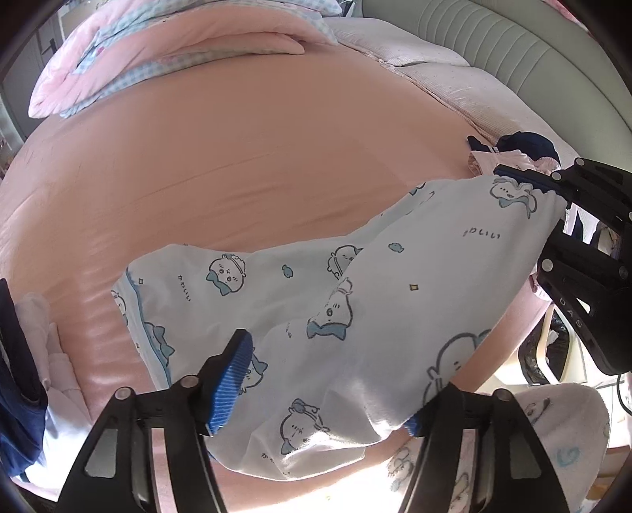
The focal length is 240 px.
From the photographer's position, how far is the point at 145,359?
0.466 ft

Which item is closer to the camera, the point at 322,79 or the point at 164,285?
the point at 164,285

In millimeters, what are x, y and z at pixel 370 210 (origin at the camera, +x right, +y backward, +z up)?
(61, -250, 64)

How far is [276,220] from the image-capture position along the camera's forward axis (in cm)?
23.6

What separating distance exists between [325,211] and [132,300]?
0.199 metres

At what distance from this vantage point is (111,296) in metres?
0.186

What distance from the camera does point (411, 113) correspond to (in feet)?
1.189

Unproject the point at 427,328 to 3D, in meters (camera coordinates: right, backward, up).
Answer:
(0.038, -0.074, -0.020)

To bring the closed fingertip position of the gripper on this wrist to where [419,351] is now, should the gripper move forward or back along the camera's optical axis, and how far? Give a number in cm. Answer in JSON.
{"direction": "back", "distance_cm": 5.9}

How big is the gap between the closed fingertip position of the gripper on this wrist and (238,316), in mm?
76

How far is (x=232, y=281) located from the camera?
19.0 centimetres

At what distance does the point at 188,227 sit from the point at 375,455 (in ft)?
0.907

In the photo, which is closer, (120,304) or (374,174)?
(120,304)

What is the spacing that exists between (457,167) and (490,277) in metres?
0.327

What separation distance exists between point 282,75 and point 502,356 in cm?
60.4

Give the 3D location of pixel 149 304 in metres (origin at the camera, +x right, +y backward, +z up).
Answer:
(-0.126, -0.156, -0.026)

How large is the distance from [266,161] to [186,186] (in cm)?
10.0

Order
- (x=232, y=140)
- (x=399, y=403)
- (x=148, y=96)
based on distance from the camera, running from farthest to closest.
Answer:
(x=148, y=96)
(x=232, y=140)
(x=399, y=403)

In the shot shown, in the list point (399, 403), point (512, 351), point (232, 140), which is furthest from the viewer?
point (232, 140)

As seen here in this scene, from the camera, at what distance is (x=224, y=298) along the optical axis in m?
0.185

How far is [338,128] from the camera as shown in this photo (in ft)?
1.020

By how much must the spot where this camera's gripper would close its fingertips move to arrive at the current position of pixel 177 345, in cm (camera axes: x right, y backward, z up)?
(-9.8, -2.2, -2.0)

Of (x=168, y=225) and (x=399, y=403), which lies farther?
(x=168, y=225)

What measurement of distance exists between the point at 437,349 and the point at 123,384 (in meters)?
0.244

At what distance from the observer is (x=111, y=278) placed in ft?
0.636

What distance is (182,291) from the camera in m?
0.177

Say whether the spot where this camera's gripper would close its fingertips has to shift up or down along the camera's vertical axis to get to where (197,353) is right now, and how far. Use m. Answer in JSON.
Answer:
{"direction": "down", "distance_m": 0.026}
